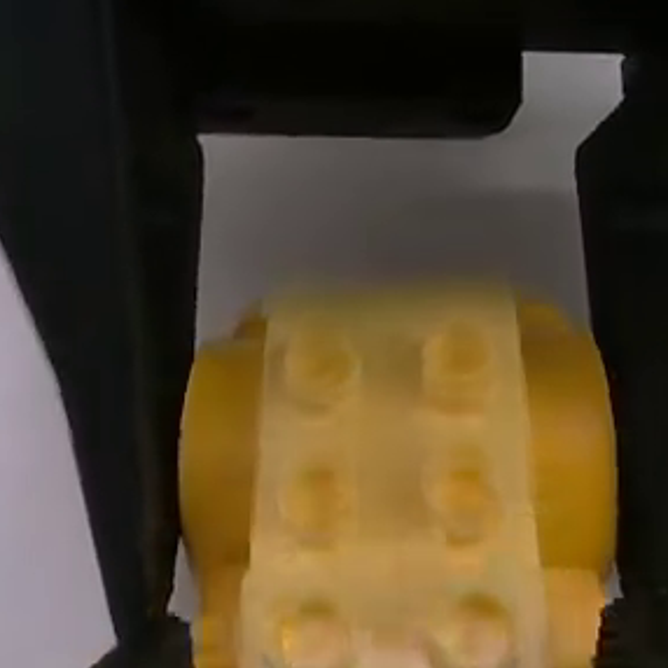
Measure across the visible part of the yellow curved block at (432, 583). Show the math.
Real size ≈ 4.4 cm
Edge pixels: (202, 583), (601, 583)
Size in pixels = 601 − 202 = 399 px
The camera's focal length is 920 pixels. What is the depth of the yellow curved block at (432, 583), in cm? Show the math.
Depth = focal length × real size / size in pixels = 920 × 4.4 / 399 = 10.1 cm
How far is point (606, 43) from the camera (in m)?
0.117
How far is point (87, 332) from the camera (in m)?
0.096
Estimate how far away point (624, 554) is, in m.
0.115
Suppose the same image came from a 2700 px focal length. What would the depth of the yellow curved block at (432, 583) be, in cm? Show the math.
Depth = focal length × real size / size in pixels = 2700 × 4.4 / 399 = 29.8 cm
